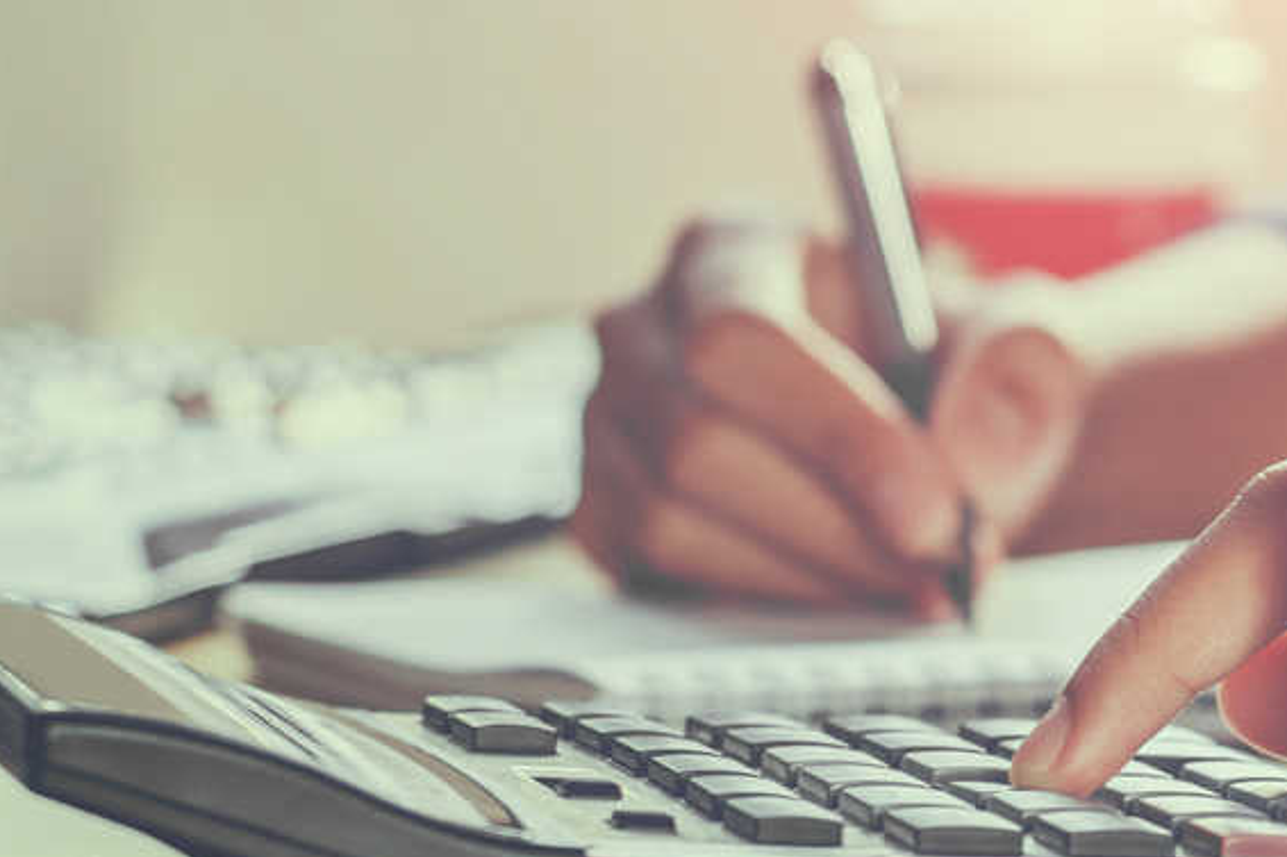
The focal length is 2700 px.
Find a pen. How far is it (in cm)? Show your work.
Position in the image: (887, 255)
Opposite edges: (833, 44), (974, 619)
Apparent size = sqrt((974 - 833)^2 + (619 - 44)^2) = 592 px
Real size: about 12.0 cm
Distance from the camera = focal length * real size / apparent size = 2700 * 12.0 / 592 = 54.7 cm
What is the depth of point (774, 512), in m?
0.486
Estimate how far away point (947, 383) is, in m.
0.507
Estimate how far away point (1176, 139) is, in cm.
76.0
